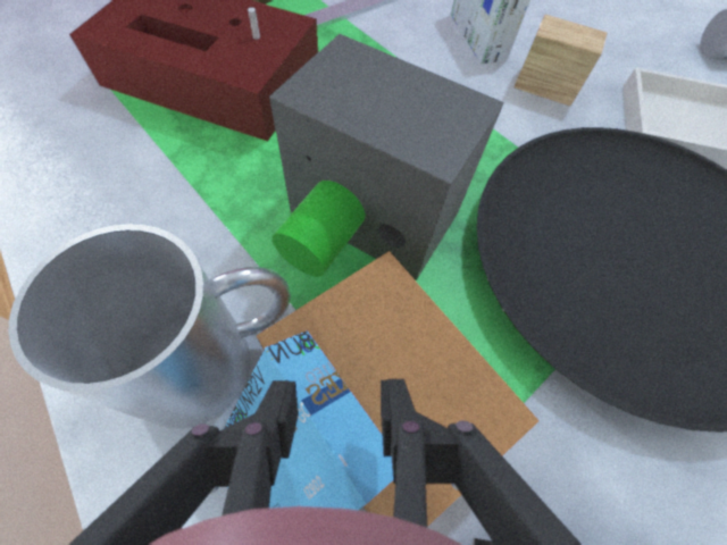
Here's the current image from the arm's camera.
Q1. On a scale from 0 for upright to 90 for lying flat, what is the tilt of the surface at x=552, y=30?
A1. Roughly 90°

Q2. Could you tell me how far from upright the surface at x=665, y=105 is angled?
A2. Roughly 90°

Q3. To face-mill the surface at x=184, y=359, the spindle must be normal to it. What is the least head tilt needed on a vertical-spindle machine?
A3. Roughly 90°

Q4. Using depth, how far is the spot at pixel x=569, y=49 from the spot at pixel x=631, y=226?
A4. Roughly 0.171 m

